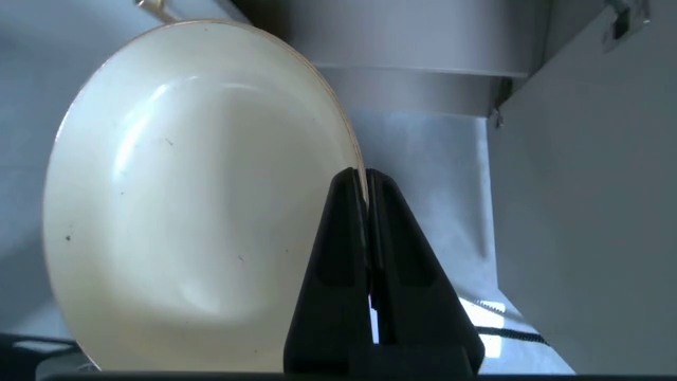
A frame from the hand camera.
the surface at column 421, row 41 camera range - 53cm
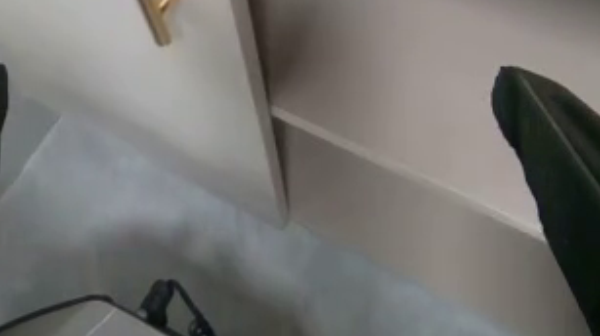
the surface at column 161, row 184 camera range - 95cm
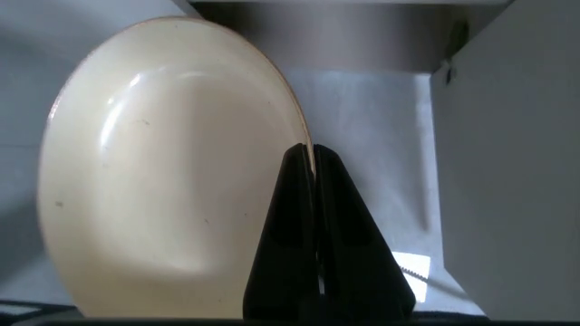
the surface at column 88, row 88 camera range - 15cm
